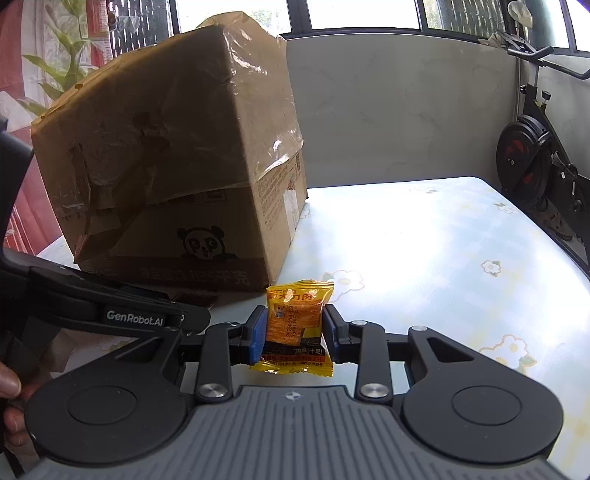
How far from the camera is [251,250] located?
0.717ft

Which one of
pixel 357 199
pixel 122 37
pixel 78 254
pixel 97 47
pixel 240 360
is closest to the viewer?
pixel 240 360

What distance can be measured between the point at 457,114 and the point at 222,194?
1.66 m

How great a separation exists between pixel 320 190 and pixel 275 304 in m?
0.32

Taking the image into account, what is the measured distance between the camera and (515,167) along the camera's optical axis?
1.09 meters

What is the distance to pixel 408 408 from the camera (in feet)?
0.16

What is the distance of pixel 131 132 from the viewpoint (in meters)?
0.18

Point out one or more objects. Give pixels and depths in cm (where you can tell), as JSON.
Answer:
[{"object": "black exercise bike", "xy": [531, 162]}, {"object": "red curtain", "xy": [22, 206]}, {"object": "table", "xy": [423, 236], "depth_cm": 27.5}]

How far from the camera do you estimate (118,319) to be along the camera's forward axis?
121mm

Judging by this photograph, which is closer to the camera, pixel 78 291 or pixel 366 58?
pixel 78 291

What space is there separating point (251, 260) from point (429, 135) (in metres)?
1.56

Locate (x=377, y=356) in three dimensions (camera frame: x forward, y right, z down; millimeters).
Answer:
(73, 24, 32)

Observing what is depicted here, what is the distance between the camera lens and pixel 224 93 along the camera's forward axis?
0.512 feet

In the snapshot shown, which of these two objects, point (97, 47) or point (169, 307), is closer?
point (169, 307)

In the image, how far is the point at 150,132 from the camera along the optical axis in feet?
0.58

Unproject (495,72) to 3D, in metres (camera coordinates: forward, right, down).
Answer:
(1.087, 1.238, -1.051)

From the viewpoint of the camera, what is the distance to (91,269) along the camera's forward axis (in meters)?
0.29

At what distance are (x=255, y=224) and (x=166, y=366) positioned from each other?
15.0cm
